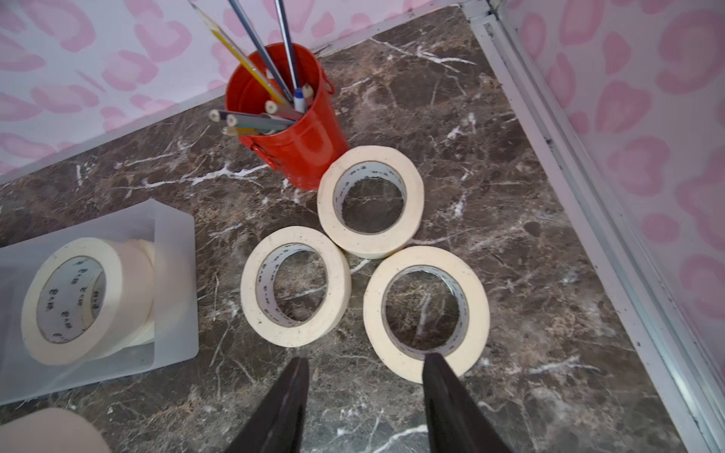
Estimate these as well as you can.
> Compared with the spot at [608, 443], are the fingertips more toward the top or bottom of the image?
Top
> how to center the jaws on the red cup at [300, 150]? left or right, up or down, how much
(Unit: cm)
Left 5.9 cm, up 4.0 cm
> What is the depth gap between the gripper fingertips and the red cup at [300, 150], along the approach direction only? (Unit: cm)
18.8 cm
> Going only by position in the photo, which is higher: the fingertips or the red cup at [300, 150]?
The red cup at [300, 150]
